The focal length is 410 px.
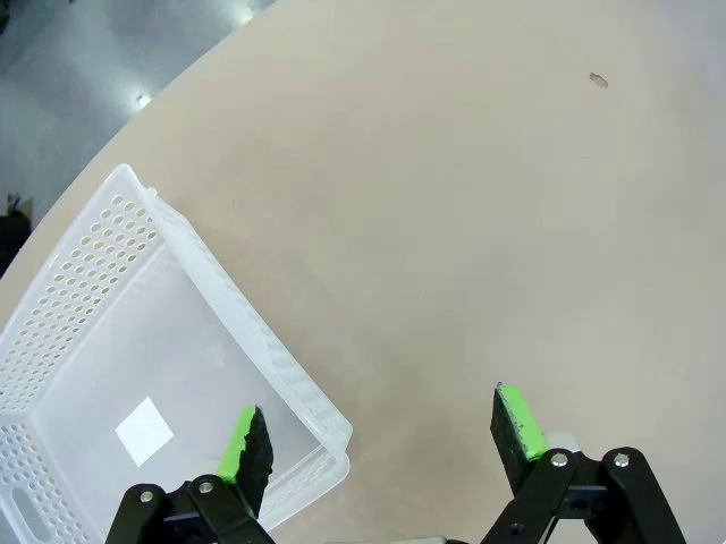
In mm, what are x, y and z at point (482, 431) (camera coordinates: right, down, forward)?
(72, 92, 228)

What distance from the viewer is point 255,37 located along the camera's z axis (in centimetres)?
29.6

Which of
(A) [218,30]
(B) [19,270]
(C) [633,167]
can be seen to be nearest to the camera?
(C) [633,167]

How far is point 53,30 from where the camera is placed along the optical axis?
1.693 meters

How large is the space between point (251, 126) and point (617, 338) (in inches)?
11.46

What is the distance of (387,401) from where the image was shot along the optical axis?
23.9 centimetres

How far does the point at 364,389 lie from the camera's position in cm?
24.2

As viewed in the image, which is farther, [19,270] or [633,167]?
[19,270]

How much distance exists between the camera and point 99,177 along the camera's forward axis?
0.997 feet

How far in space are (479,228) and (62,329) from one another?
0.322 meters

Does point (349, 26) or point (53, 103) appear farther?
point (53, 103)

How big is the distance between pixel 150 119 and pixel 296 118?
0.454 ft

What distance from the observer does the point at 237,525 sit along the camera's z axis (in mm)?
78

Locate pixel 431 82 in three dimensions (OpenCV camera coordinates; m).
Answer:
(0.049, -0.138, 0.265)

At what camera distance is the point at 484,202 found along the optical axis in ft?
0.812

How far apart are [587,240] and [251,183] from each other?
0.747 ft

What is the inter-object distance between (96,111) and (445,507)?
194.5cm

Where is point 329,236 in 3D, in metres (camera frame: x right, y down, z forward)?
(-0.021, -0.026, 0.259)

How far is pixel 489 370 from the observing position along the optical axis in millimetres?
233

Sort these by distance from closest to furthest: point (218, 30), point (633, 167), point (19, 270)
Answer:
point (633, 167) < point (19, 270) < point (218, 30)

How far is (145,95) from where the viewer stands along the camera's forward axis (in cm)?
140.7

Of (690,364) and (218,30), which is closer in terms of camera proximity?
(690,364)

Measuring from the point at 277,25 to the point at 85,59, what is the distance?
205.2 centimetres
